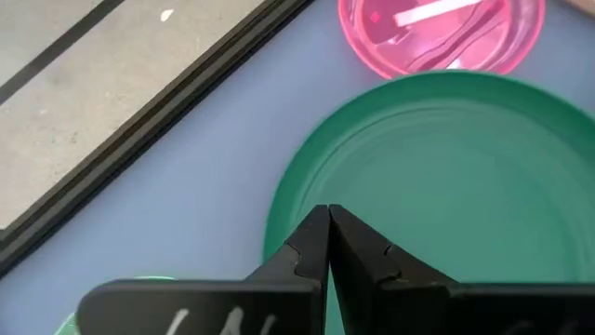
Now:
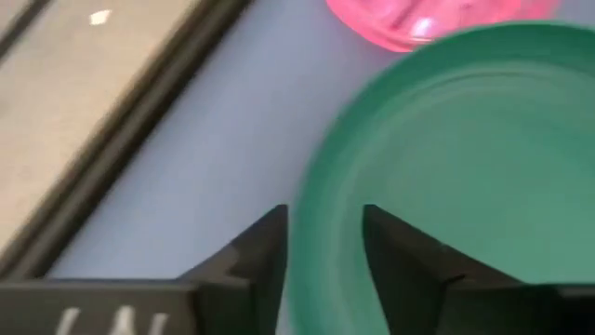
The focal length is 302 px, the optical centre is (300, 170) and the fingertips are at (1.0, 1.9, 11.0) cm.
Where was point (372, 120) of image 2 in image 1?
[348, 130]
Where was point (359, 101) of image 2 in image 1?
[339, 114]
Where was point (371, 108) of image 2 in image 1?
[348, 121]
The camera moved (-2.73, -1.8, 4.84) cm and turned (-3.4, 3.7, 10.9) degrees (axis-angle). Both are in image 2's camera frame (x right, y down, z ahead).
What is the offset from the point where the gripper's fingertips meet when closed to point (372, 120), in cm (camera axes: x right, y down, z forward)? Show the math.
In image 1: (348, 130)
Lens distortion: small
Corrected for the turn = (348, 130) rotated by (3.4, -3.7, -10.9) degrees = (319, 105)
Disparity in x = 319 - 372 = -53 px
Pixels from centre = 319 - 300 = 19 px
Depth = (focal length * move right - pixels from centre * move ahead) / disparity = (302 * (-2.73) - 19 * 4.84) / (-53) = (-824.46 - 91.96) / (-53) = -916.42 / (-53) = 17.3 cm
Right of the camera = (x - centre x) * depth / focal length = (372 - 300) * 17.3 / 302 = 4.1 cm
Down from the camera = (y - centre y) * depth / focal length = (120 - 170) * 17.3 / 302 = -2.9 cm
From the fingertips = (right, down, depth) - fingertips = (4.1, -2.9, 17.3) - (1.0, 1.9, 11.0) = (3.1, -4.8, 6.3) cm
Between the fingers? no
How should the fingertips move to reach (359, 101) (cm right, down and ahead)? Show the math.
In image 1: (339, 114)
Lens distortion: small
Corrected for the turn = (339, 114) rotated by (3.4, -3.7, -10.9) degrees = (307, 91)
Disparity in x = 307 - 359 = -52 px
Pixels from centre = 307 - 300 = 7 px
Depth = (focal length * move right - pixels from centre * move ahead) / disparity = (302 * (-2.73) - 7 * 4.84) / (-52) = (-824.46 - 33.88) / (-52) = -858.34 / (-52) = 16.5 cm
Right of the camera = (x - centre x) * depth / focal length = (359 - 300) * 16.5 / 302 = 3.2 cm
Down from the camera = (y - centre y) * depth / focal length = (101 - 170) * 16.5 / 302 = -3.8 cm
From the fingertips = (right, down, depth) - fingertips = (3.2, -3.8, 16.5) - (1.0, 1.9, 11.0) = (2.2, -5.7, 5.5) cm
Between the fingers? no
